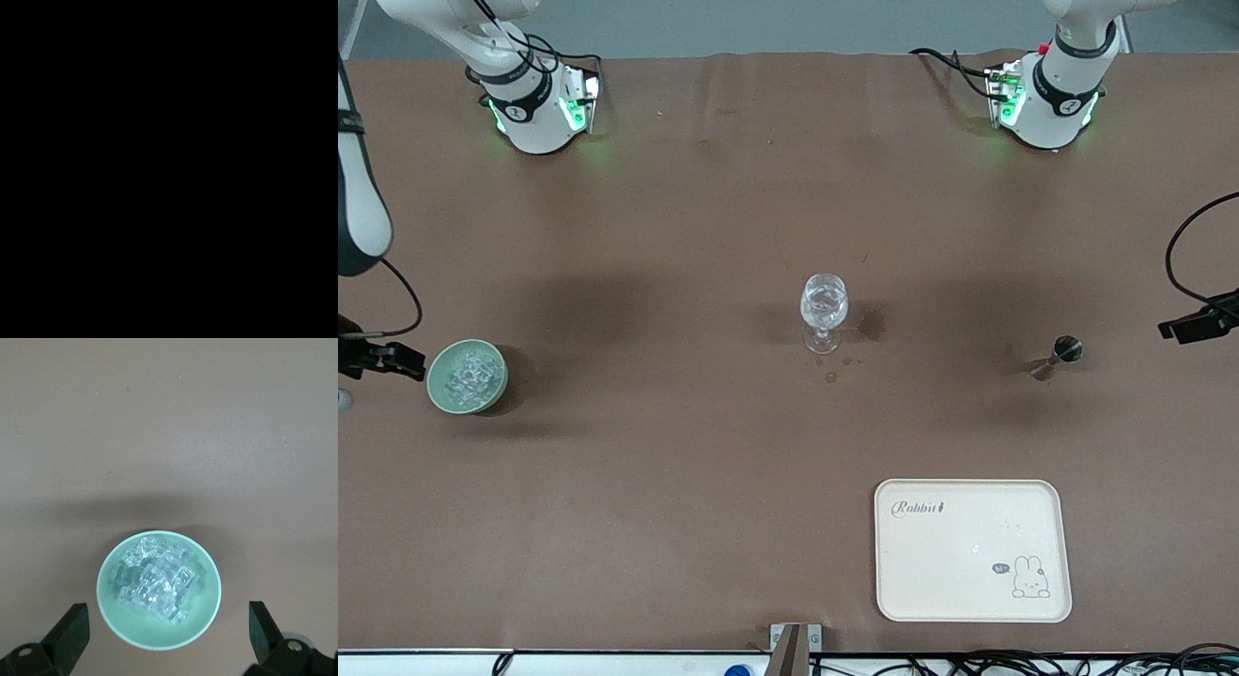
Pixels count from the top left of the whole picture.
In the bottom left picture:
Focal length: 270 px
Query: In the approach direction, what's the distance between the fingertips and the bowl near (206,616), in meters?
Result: 0.134
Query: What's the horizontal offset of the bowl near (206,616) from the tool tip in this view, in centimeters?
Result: 3.5 to the right
